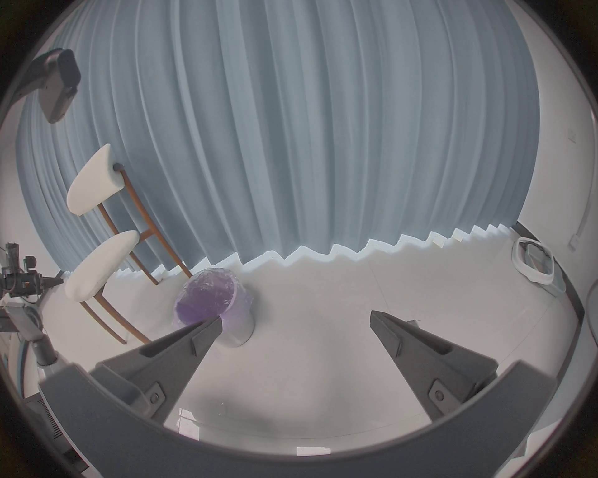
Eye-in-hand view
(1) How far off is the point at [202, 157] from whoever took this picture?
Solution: about 50.7cm
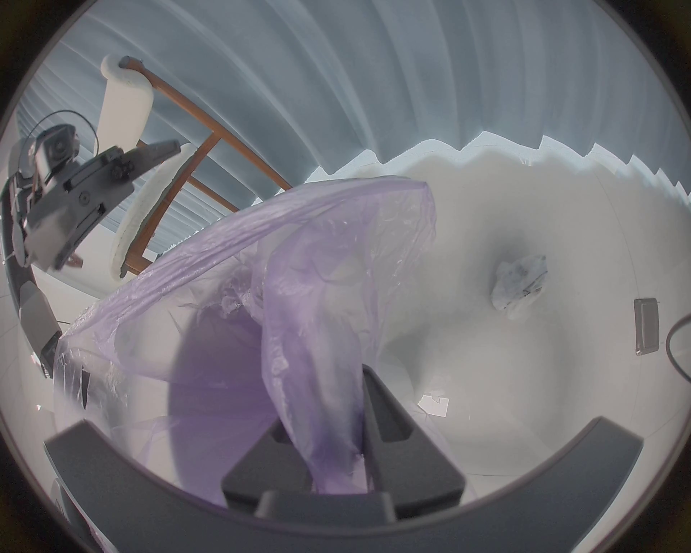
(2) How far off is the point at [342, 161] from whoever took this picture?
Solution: about 58.1cm
